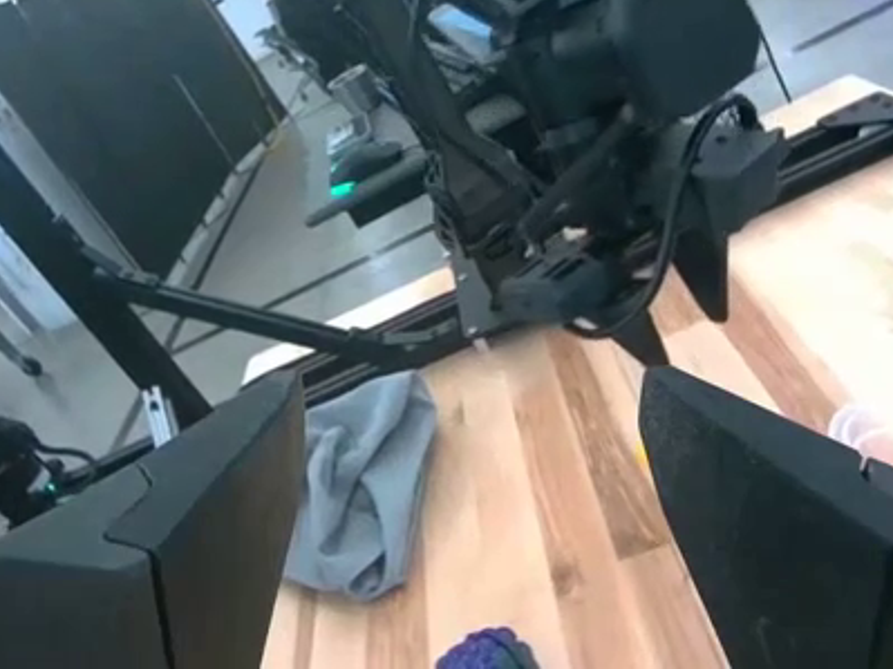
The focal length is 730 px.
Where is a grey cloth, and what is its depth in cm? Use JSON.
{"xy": [370, 430], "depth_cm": 57.9}
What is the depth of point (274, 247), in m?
4.02
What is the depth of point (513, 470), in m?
0.55
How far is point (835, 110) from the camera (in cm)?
71.7
